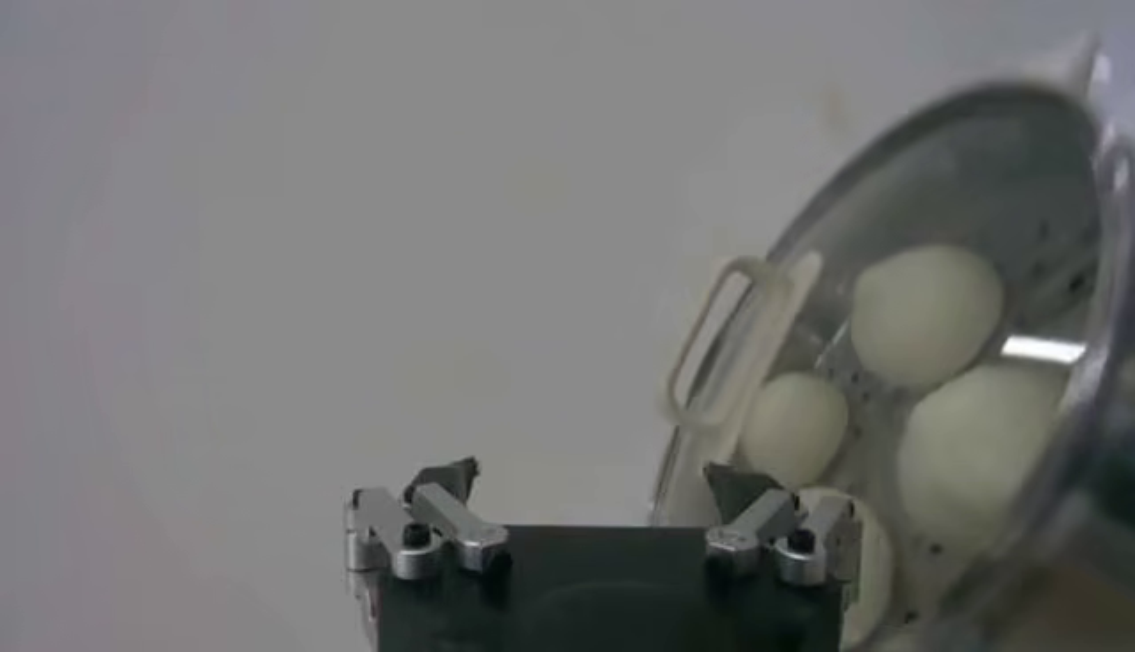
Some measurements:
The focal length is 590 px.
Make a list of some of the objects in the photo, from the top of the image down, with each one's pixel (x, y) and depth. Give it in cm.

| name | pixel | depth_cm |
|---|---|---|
| white egg | [921, 314] | 28.6 |
| white egg | [797, 422] | 35.3 |

